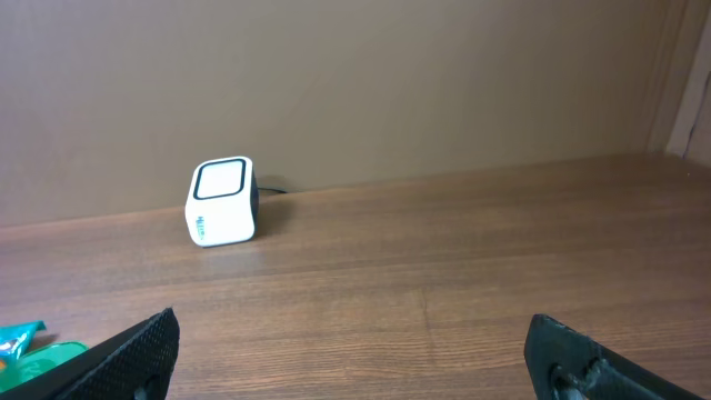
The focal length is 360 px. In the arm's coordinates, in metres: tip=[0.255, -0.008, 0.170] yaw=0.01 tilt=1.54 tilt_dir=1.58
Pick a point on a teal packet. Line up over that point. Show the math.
Teal packet: at (18, 333)
Going straight down, the gripper lands: below the image
Error right in the image ≈ -0.356 m
Error up in the image ≈ 0.192 m
Image right, in the arm's axes = (cos(yaw), sin(yaw)) = (cos(0.01), sin(0.01)) = (1.000, 0.010)
Image up, in the arm's axes = (-sin(yaw), cos(yaw)) = (-0.010, 1.000)
Move = error right · image right + error up · image up = -0.356 · (1.000, 0.010) + 0.192 · (-0.010, 1.000) = (-0.358, 0.188) m
Target = tip + move = (0.255, -0.008) + (-0.358, 0.188) = (-0.103, 0.180) m
Distance to move = √((-0.358)² + 0.188²) = 0.404 m
Lined up before moving (within 0.02 m)? 0.404 ≥ 0.02, so no
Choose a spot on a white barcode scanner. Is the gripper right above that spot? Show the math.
White barcode scanner: at (223, 196)
Going straight down, the gripper lands: below the image
Error right in the image ≈ -0.192 m
Error up in the image ≈ 0.375 m
Image right, in the arm's axes = (cos(yaw), sin(yaw)) = (cos(0.01), sin(0.01)) = (1.000, 0.010)
Image up, in the arm's axes = (-sin(yaw), cos(yaw)) = (-0.010, 1.000)
Move = error right · image right + error up · image up = -0.192 · (1.000, 0.010) + 0.375 · (-0.010, 1.000) = (-0.196, 0.373) m
Target = tip + move = (0.255, -0.008) + (-0.196, 0.373) = (0.059, 0.365) m
Distance to move = √((-0.196)² + 0.373²) = 0.421 m
Lined up (within 0.02 m)? 0.421 ≥ 0.02, so no
